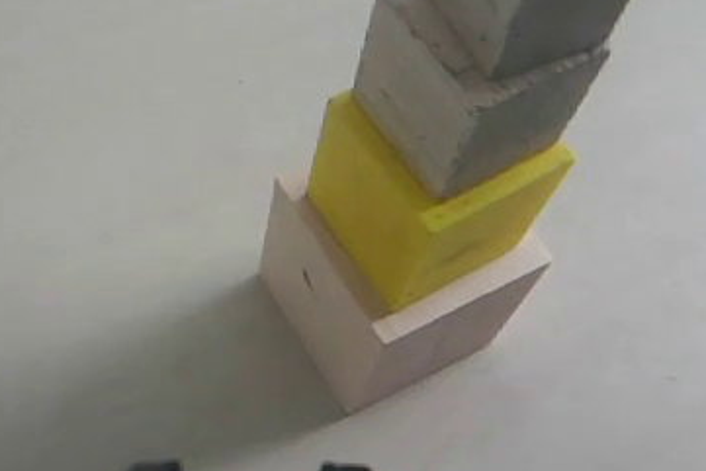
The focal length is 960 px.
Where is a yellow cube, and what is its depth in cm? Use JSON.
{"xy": [413, 243], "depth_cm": 31.5}
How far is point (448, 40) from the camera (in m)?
0.271
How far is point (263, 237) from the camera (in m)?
0.460
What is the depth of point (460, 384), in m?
0.429
